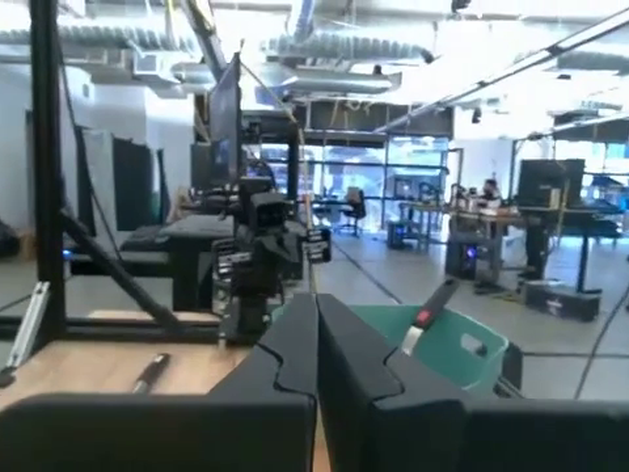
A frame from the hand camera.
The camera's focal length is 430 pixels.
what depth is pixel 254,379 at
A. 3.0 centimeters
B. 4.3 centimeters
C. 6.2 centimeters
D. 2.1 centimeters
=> C
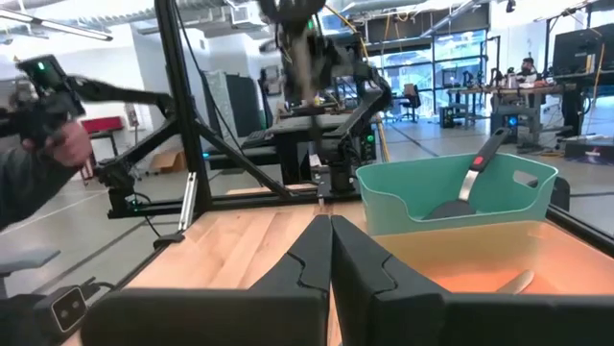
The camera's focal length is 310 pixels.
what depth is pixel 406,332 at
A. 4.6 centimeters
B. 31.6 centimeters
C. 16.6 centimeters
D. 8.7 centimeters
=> A
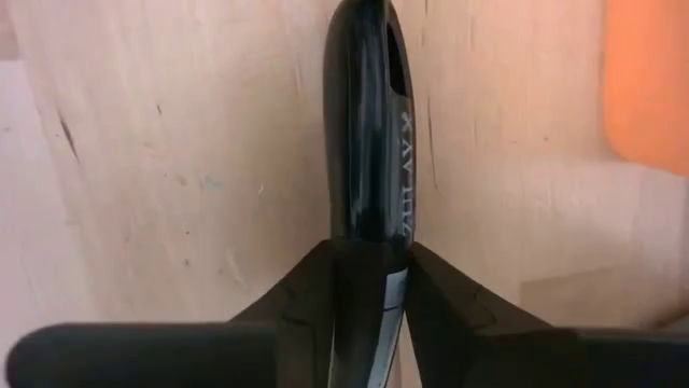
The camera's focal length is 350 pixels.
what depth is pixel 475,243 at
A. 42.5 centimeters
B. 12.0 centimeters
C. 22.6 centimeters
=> B
